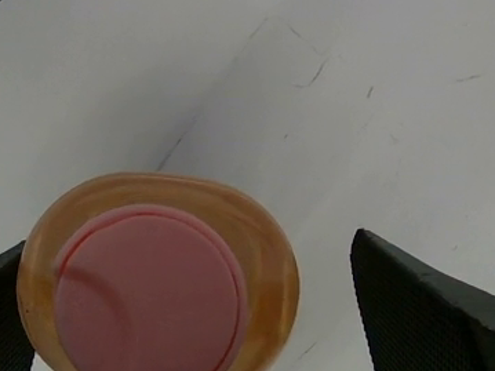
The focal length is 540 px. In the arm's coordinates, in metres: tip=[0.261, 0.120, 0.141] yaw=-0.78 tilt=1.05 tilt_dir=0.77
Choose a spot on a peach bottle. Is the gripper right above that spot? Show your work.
Peach bottle: at (156, 313)
Where the gripper would land: (200, 243)
Gap right in the picture ≈ -0.009 m
Gap up in the picture ≈ -0.015 m
Picture right, in the arm's axes = (cos(yaw), sin(yaw)) = (cos(-0.78), sin(-0.78)) = (0.711, -0.703)
Picture up, in the arm's axes = (-sin(yaw), cos(yaw)) = (0.703, 0.711)
Move = gap right · picture right + gap up · picture up = -0.009 · (0.711, -0.703) + (-0.015) · (0.703, 0.711) = (-0.017, -0.004) m
Target = tip + move = (0.261, 0.120) + (-0.017, -0.004) = (0.244, 0.116) m
Length of the move = √((-0.017)² + (-0.004)²) = 0.017 m
Lined up (within 0.02 m)? 0.017 < 0.02, so yes
